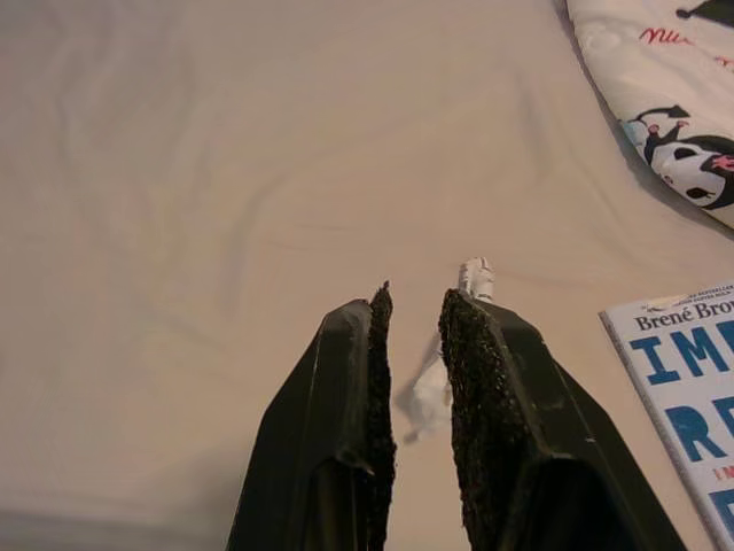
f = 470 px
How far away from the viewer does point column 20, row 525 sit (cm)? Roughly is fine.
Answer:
33 cm
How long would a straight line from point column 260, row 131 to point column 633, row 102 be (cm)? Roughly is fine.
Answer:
44 cm
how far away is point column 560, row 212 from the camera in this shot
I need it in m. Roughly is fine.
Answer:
0.47 m
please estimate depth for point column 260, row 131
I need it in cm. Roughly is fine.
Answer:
54 cm
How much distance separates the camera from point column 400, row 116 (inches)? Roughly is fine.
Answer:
22 in
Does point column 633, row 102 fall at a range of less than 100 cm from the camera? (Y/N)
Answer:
Y
